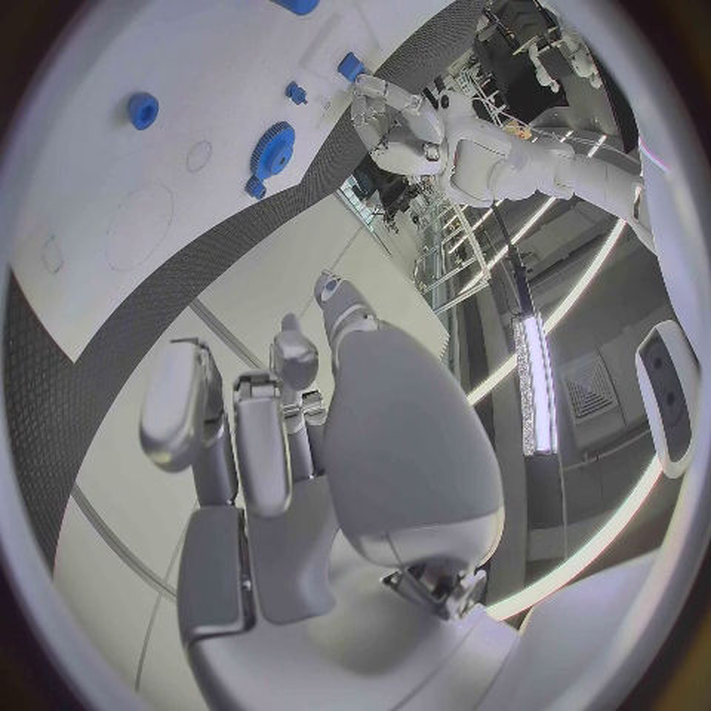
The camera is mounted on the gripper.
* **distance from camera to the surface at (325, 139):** 252 millimeters
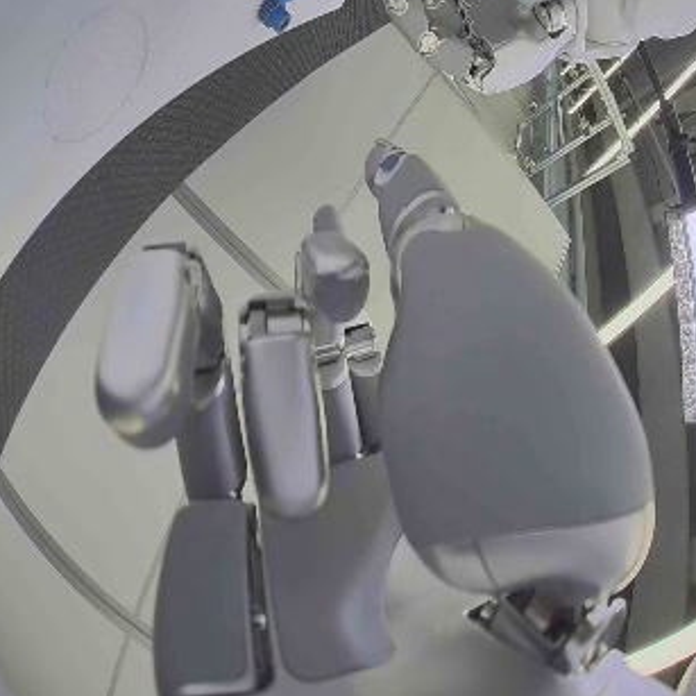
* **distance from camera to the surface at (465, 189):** 913 millimeters
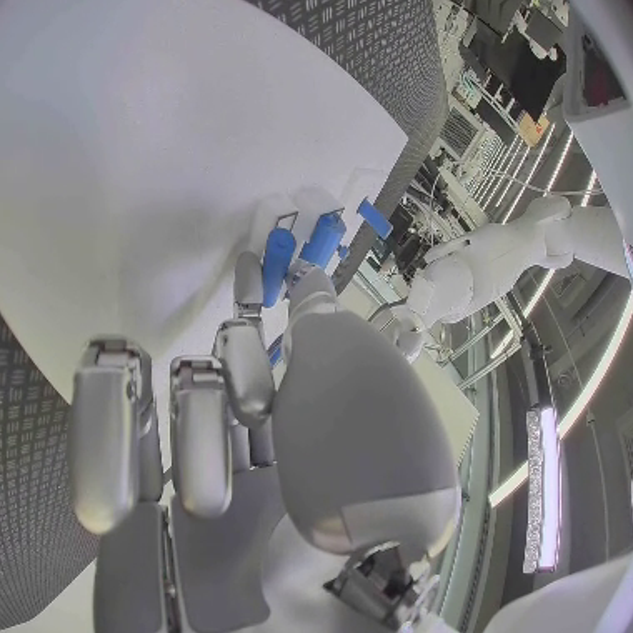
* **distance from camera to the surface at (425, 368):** 1119 millimeters
